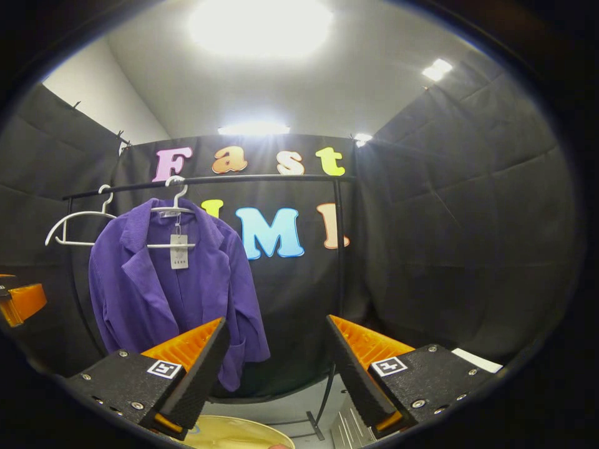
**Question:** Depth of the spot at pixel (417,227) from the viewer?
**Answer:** 78.9 centimeters

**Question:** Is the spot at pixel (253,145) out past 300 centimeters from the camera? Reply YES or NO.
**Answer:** NO

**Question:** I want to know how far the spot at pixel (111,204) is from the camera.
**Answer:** 90.5 centimeters

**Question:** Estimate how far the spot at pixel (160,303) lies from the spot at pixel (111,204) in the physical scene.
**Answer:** 122.5 centimeters

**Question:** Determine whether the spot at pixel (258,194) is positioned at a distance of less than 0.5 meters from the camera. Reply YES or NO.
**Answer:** NO

